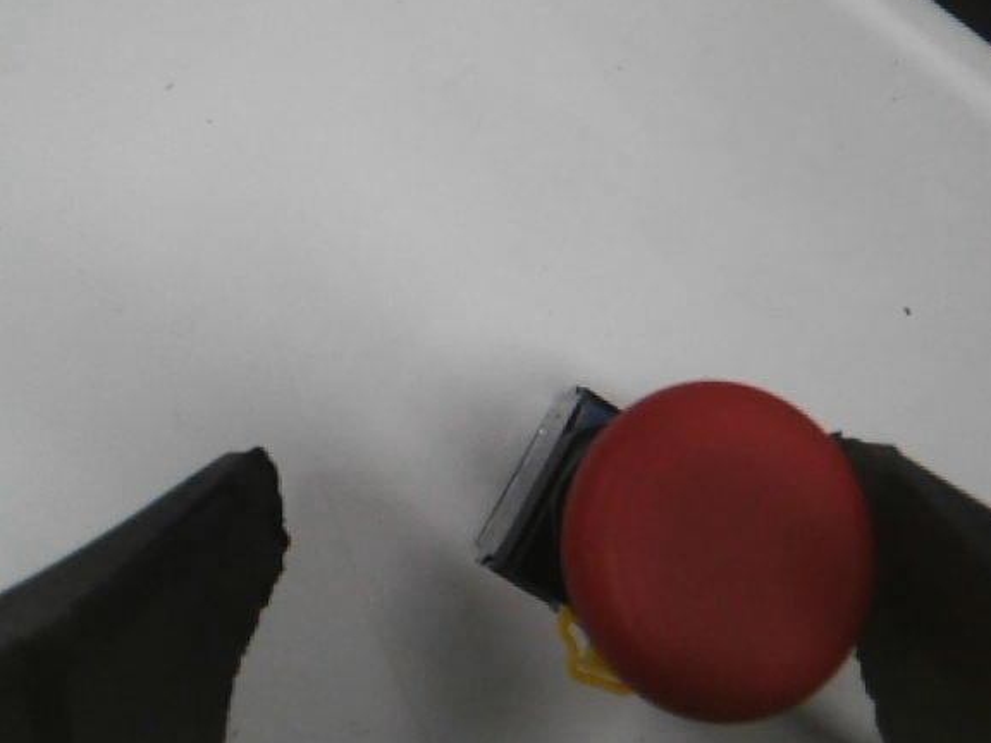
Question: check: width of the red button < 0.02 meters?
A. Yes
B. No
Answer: B. No

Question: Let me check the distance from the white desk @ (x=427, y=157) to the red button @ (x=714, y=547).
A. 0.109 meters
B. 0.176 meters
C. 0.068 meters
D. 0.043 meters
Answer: A. 0.109 meters

